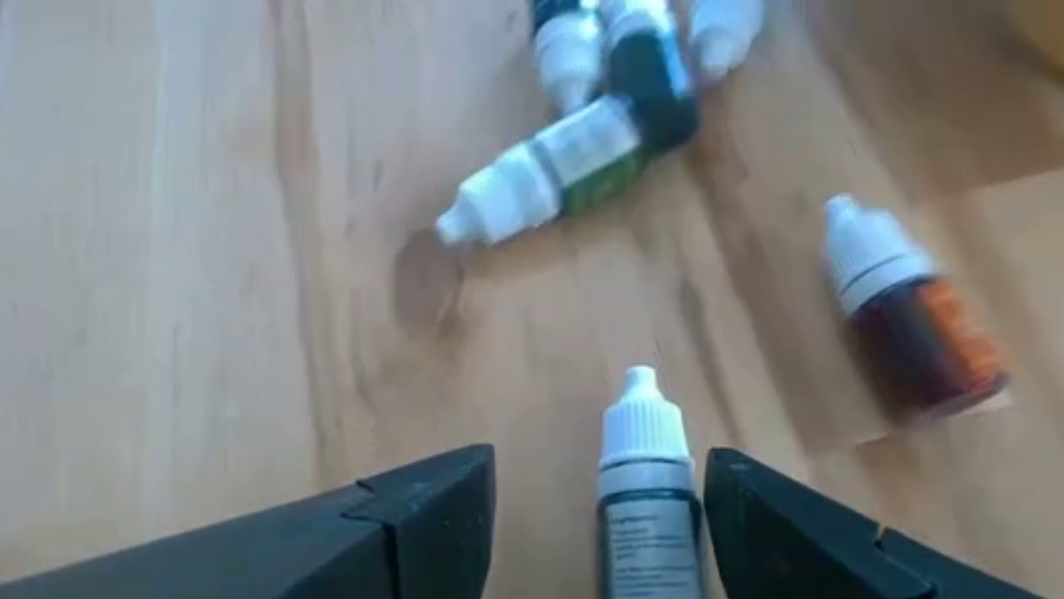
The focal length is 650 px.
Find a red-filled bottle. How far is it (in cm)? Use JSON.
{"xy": [928, 351], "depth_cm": 11.6}
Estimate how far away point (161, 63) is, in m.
0.187
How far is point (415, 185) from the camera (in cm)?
16.1
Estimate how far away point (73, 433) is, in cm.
14.1
